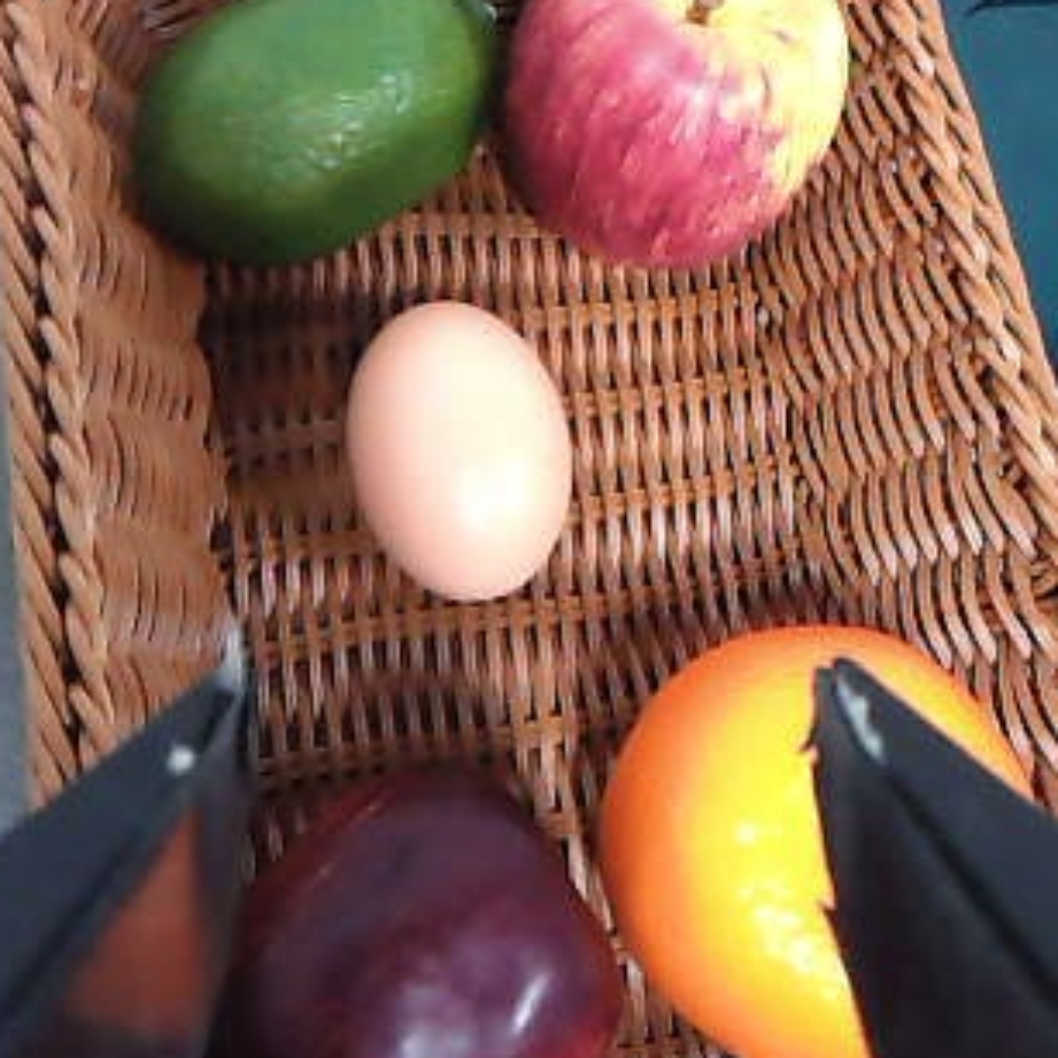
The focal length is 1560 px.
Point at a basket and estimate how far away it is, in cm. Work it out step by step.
Location: (80, 339)
Edges: (5, 349), (1042, 349)
Span in pixels = 1042 − 5 = 1037 px
Physical span ≈ 19.8 cm
Distance from the camera = focal length × physical span / span in pixels = 1560 × 19.8 / 1037 = 29.8 cm
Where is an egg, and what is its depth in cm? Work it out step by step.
Location: (460, 442)
Edges: (460, 304), (460, 601)
Span in pixels = 601 − 304 = 297 px
Physical span ≈ 5.9 cm
Distance from the camera = focal length × physical span / span in pixels = 1560 × 5.9 / 297 = 31.0 cm
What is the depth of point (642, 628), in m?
0.332
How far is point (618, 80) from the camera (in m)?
0.303
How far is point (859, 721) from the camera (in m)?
0.114
